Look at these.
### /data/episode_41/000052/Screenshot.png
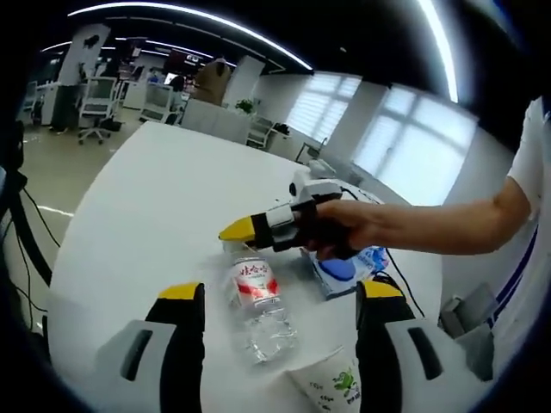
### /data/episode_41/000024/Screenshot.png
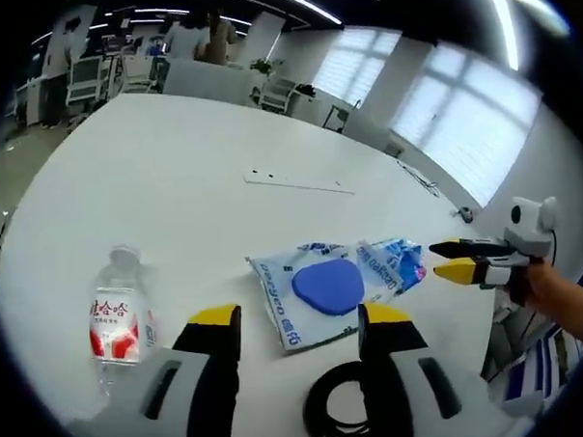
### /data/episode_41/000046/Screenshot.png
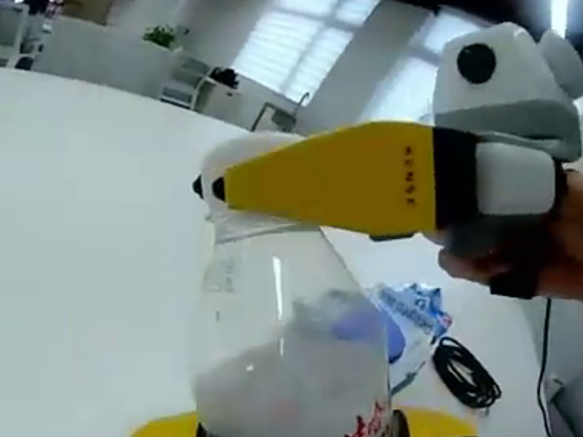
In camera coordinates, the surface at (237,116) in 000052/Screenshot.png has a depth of 1.0 meters.
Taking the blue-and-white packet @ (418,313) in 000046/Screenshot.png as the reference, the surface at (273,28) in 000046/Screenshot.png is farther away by 3.5 meters.
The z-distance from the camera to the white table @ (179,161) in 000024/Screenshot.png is 0.3 meters.
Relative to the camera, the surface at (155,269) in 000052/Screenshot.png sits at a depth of 0.2 meters.
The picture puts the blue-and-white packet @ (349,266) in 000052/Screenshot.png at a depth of 0.4 meters.
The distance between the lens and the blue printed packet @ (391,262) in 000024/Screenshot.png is 0.3 meters.
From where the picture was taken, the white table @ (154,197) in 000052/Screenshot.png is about 0.3 meters away.
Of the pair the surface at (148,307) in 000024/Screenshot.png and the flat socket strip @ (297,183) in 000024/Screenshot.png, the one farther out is the flat socket strip @ (297,183) in 000024/Screenshot.png.
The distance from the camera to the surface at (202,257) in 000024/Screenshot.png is 0.2 meters.
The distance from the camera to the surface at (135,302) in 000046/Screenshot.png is 0.2 meters.
